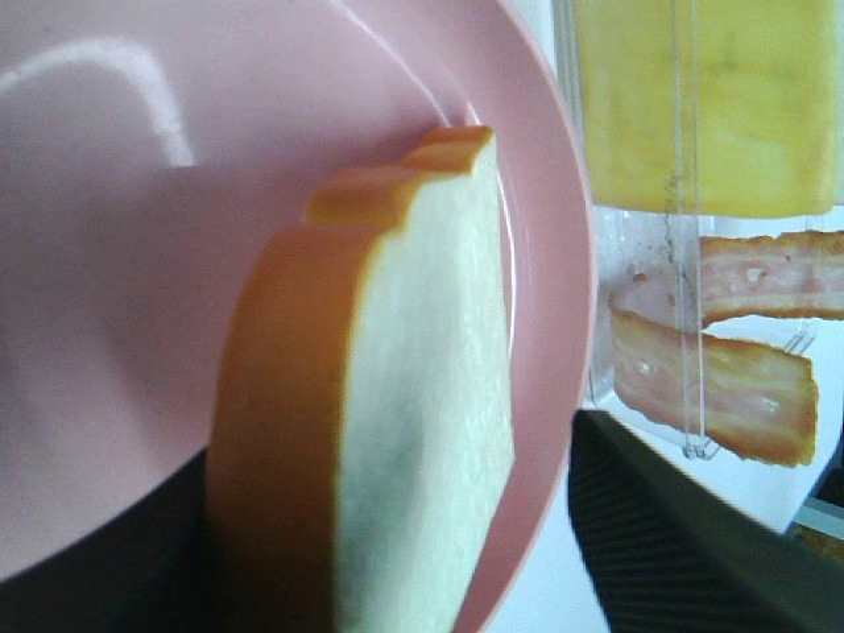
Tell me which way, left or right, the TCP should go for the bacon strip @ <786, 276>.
Right
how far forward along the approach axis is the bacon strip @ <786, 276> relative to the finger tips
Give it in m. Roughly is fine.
0.20 m
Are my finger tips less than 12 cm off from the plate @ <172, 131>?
Yes
